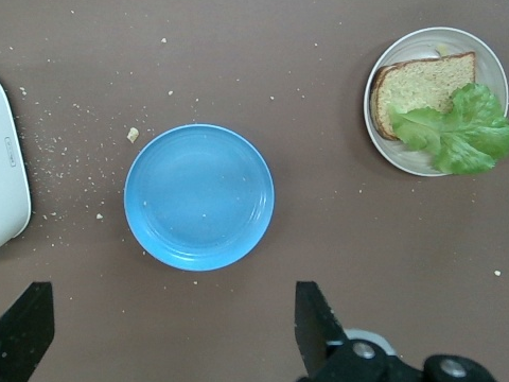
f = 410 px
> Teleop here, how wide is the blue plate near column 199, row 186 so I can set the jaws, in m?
Probably around 0.196 m.
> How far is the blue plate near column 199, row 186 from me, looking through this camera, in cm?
55.8 cm or so.
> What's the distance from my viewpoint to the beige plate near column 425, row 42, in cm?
Somewhere near 54.9 cm.
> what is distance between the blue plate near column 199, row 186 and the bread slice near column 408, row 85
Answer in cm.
Just about 30.7 cm.
